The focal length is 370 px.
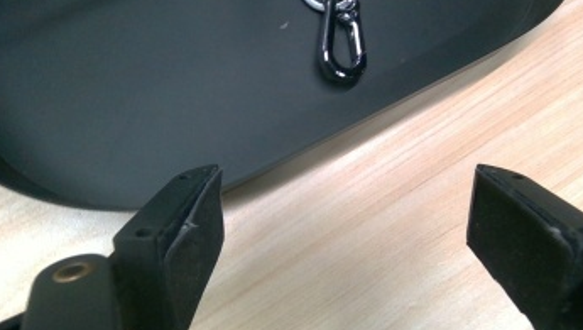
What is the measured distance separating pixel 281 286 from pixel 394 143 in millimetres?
82

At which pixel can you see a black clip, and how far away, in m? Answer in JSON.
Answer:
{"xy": [340, 33], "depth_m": 0.176}

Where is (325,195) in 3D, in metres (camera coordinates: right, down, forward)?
(0.015, 0.013, 0.162)

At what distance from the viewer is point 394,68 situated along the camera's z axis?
17.7cm

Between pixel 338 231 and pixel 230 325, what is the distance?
59mm

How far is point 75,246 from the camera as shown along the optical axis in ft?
0.482

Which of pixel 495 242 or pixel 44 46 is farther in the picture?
pixel 44 46

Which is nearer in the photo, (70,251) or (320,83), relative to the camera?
(70,251)

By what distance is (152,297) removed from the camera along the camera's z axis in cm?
6.9

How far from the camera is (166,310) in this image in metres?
0.070

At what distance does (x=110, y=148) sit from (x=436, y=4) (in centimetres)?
17.1

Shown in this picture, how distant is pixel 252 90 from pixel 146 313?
11.5 cm

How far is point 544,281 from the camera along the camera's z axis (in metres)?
0.070

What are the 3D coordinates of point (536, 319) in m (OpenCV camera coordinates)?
(0.051, 0.032, 0.073)

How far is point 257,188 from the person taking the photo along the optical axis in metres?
0.159

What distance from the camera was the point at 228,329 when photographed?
0.149m

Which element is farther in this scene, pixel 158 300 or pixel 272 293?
pixel 272 293

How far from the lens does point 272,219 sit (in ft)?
0.516
